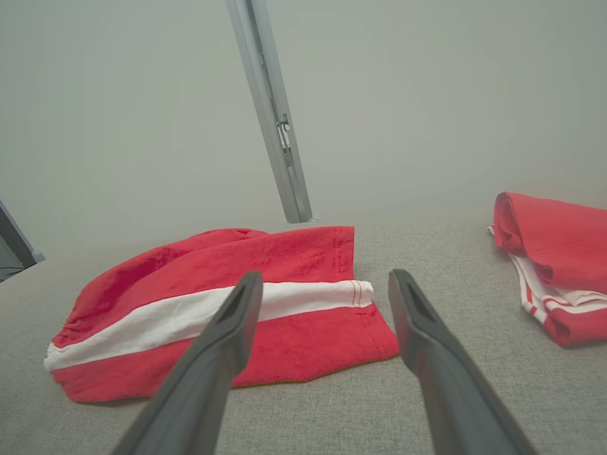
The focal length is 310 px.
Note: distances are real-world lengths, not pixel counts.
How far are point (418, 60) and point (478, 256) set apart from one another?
47.5 centimetres

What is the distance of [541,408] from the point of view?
0.157 meters

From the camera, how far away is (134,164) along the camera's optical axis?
86.9 centimetres

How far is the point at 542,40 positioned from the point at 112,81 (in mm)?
904

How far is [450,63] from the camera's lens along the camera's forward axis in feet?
1.968

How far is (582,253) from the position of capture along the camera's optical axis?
0.233 meters

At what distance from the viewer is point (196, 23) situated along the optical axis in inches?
26.70

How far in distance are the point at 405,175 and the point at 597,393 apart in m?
0.600

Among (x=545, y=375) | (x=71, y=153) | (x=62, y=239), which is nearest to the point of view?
(x=545, y=375)

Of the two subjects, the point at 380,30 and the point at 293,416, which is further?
the point at 380,30

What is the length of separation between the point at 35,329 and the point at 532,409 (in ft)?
1.554

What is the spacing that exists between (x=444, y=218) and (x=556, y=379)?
0.255 meters

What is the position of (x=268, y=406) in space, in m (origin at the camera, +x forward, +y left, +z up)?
(0.197, 0.023, -0.117)

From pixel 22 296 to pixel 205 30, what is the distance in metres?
0.589

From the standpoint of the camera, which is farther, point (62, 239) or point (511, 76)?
point (62, 239)

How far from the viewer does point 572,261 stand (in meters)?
0.220

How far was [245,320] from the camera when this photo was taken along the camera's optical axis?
81 millimetres

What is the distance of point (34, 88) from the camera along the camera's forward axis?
83.9 cm

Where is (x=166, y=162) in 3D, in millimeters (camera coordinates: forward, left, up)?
(842, 352, 165)

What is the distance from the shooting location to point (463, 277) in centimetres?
27.0

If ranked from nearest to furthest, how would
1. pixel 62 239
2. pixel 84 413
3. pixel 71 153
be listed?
pixel 84 413 < pixel 71 153 < pixel 62 239

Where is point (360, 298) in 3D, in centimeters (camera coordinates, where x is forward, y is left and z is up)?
(24.7, -4.6, -5.8)
